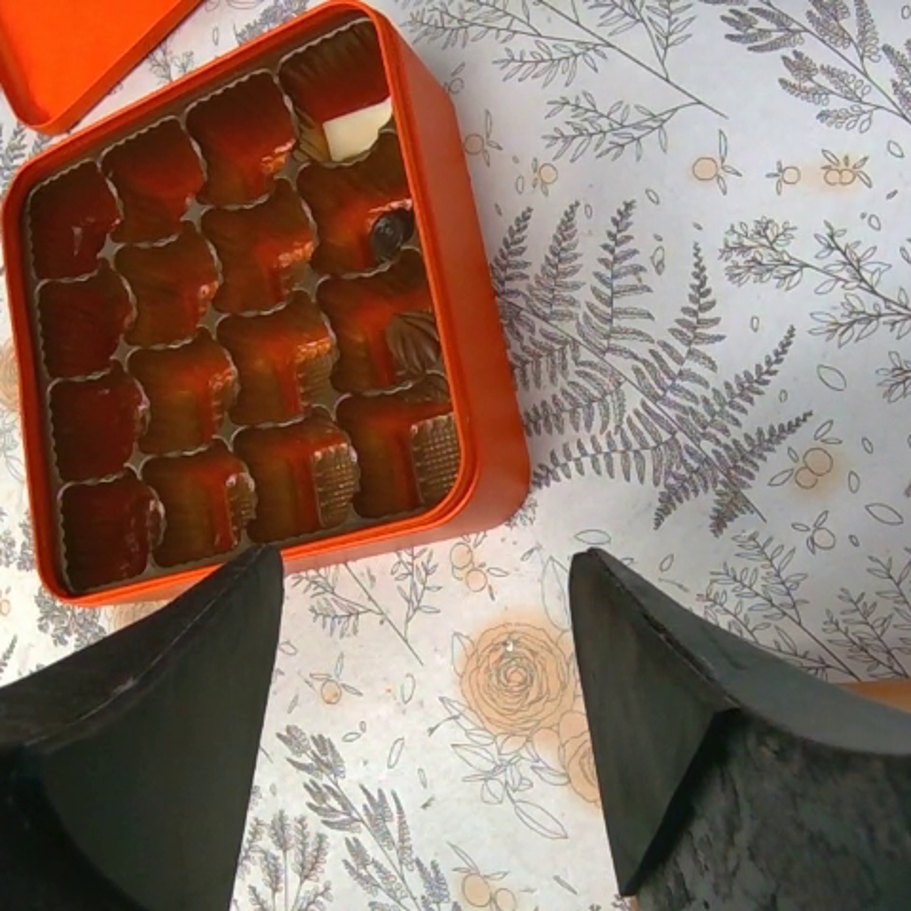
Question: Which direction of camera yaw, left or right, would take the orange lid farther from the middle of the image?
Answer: right

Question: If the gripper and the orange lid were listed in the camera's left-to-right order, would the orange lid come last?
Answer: no

